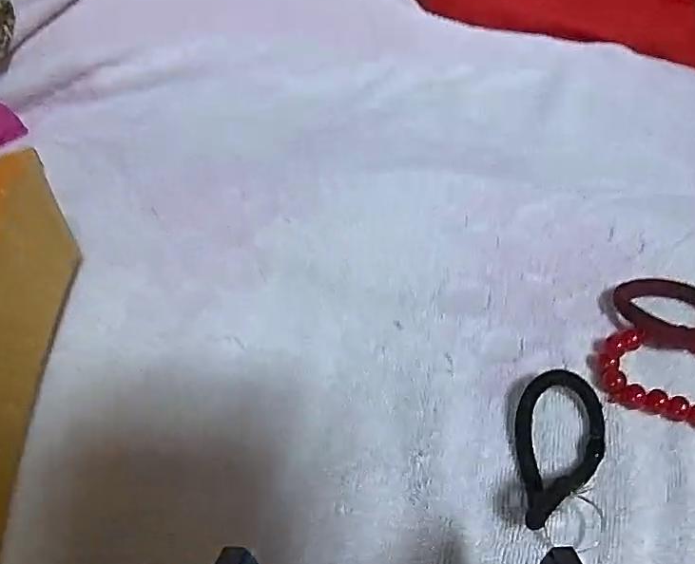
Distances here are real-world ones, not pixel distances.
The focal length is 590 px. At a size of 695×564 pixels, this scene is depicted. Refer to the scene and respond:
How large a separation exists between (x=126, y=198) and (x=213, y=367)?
148 mm

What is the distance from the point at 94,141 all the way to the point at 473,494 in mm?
357

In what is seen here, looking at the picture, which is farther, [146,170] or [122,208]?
[146,170]

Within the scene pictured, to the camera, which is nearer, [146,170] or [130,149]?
[146,170]

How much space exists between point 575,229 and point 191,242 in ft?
0.612

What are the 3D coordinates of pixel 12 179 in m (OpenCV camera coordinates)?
(-0.131, -0.047, 0.202)

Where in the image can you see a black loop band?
[551, 442]

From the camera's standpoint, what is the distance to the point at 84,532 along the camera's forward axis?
16.4 cm

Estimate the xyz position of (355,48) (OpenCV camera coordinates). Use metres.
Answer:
(0.003, -0.213, 0.500)

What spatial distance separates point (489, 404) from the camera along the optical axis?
0.198 metres

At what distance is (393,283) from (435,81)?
252 mm

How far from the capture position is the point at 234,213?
0.962 feet

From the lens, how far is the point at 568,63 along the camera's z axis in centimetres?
48.9

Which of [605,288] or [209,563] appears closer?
[209,563]

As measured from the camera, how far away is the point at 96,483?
178 millimetres

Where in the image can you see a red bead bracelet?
[669,381]

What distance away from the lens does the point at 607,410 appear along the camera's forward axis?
0.633ft

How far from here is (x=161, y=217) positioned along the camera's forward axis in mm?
295

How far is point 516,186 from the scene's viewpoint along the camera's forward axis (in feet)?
0.998
